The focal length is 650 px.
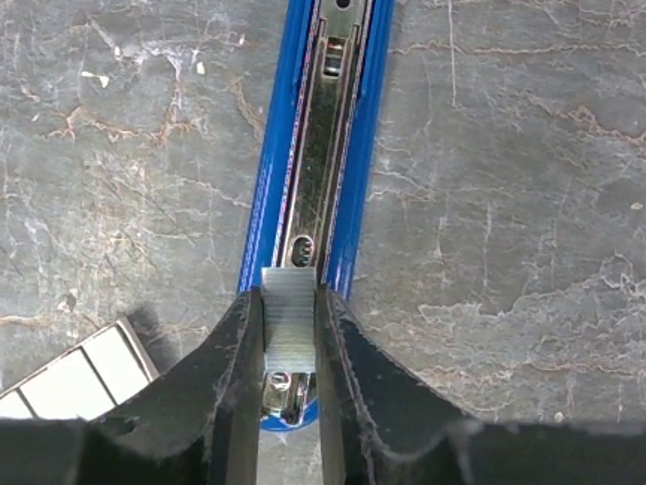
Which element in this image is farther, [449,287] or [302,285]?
[449,287]

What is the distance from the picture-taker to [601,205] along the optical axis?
21.1cm

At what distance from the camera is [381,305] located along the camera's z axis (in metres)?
0.212

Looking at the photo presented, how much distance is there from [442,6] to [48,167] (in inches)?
5.37

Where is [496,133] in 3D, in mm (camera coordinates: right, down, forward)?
(55, -35, 208)

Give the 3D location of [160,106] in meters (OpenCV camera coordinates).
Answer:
(-0.052, -0.044, 0.205)

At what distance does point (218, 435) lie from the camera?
0.232ft

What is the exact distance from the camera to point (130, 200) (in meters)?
0.207

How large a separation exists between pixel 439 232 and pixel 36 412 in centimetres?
14.3

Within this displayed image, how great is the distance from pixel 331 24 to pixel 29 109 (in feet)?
0.336

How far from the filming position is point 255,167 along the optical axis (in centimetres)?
20.7

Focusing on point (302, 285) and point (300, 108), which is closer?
point (302, 285)

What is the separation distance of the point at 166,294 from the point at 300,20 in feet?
0.318

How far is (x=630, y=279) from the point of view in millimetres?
213

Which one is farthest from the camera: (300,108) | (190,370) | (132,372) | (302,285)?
(132,372)

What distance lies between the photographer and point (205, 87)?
8.05 inches

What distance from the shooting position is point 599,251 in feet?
0.697

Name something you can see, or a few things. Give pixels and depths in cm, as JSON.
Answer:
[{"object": "staples", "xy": [290, 346], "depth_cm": 15.2}]
